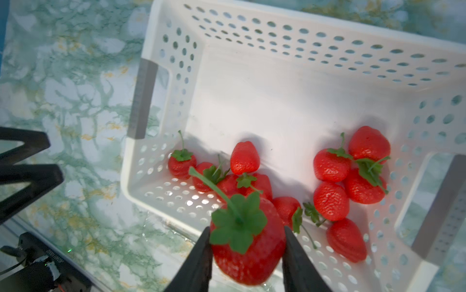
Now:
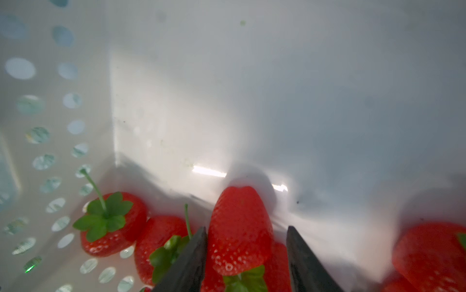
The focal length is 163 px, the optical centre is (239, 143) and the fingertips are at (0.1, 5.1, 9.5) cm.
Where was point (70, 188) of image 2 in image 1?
[169, 140]
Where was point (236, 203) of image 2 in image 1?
[244, 146]
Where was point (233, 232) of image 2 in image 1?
[243, 156]
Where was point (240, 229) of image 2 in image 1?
[246, 155]
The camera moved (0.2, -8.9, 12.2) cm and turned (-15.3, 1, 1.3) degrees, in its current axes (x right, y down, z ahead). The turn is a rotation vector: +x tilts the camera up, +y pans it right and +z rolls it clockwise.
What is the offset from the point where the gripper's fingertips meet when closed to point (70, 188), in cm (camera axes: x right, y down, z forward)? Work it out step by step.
Match in image 1: (169, 140)
Lens distortion: small
With the camera's turn undone = (169, 140) rotated by (15.3, -1, -1.3) degrees = (162, 97)
Disparity in x = 162 − 70 = 92 px
Pixels from centre = 162 − 239 = -77 px
Depth = (focal length × move right − pixels from centre × move ahead) ÷ disparity = (163 × 0.2 − (-77) × 12.2) ÷ 92 = (32.6 − (-939.4)) ÷ 92 = 972 ÷ 92 = 10.6 cm
Right of the camera ≈ -11.1 cm
Down from the camera ≈ 2.7 cm
Offset = (right, down, depth) − fingertips = (-11.1, 2.7, 10.6) − (0.1, 5.1, 9.5) = (-11.2, -2.4, 1.1) cm
Between the fingers? no
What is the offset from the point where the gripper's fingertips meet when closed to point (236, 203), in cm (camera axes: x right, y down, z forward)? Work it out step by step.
Match in image 1: (244, 146)
Lens distortion: small
With the camera's turn undone = (244, 146) rotated by (15.3, -1, -1.3) degrees = (241, 102)
Disparity in y = 102 − 203 = -101 px
Pixels from centre = 102 − 143 = -41 px
Depth = (focal length × move down − pixels from centre × move ahead) ÷ disparity = (163 × (-8.9) − (-41) × 12.2) ÷ (-101) = (-1450.7 − (-500.2)) ÷ (-101) = -950.5 ÷ (-101) = 9.4 cm
Right of the camera ≈ -0.2 cm
Down from the camera ≈ 3.2 cm
Offset = (right, down, depth) − fingertips = (-0.2, 3.2, 9.4) − (0.1, 5.1, 9.5) = (-0.3, -1.9, -0.1) cm
Between the fingers? maybe
